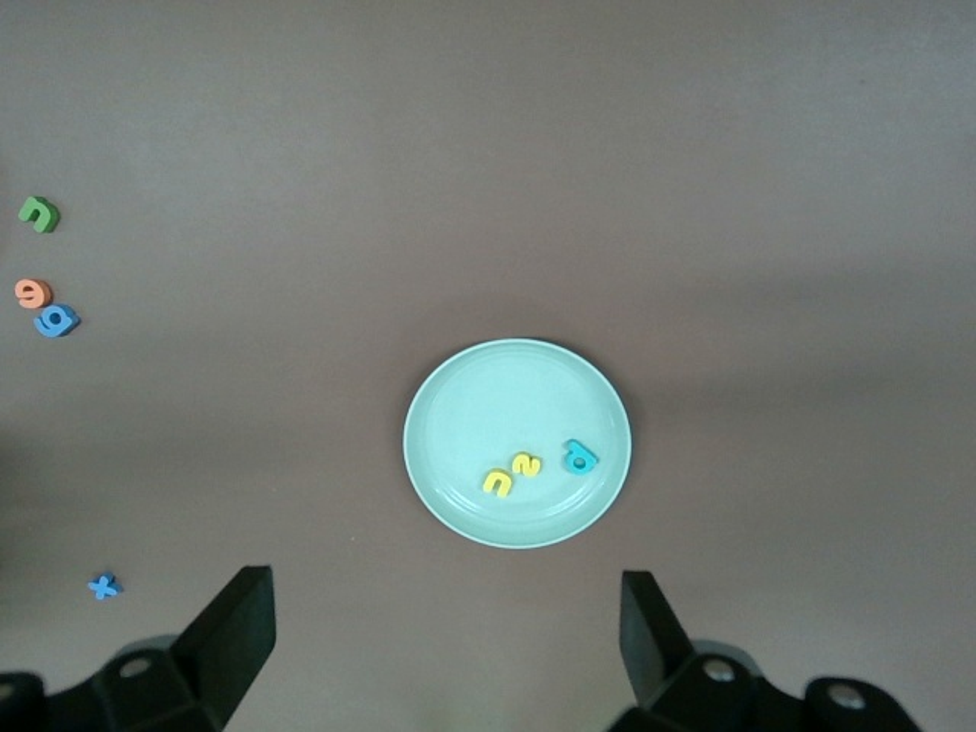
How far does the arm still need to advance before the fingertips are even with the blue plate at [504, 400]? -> 0.361 m
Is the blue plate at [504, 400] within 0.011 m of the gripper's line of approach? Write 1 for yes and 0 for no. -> 0
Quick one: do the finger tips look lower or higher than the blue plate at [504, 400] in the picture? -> lower
